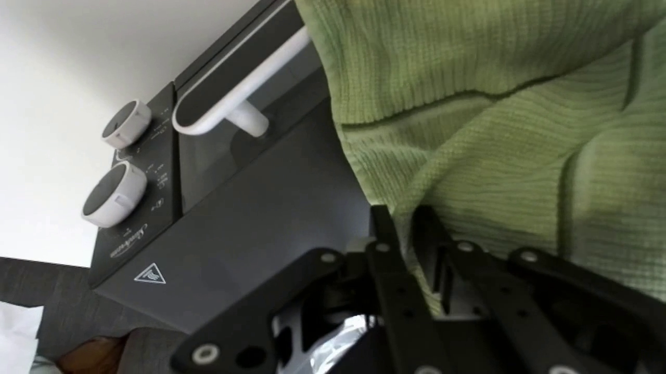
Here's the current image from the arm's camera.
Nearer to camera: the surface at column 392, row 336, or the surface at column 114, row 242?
The surface at column 392, row 336 sits closer.
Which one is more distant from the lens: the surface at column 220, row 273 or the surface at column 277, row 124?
The surface at column 220, row 273.
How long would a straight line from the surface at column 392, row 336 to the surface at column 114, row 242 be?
8.1 inches
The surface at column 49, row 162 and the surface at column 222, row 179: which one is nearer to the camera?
Pretty sure it's the surface at column 222, row 179.
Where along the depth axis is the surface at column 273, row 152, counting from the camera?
It's roughly 7.5 inches from the lens.
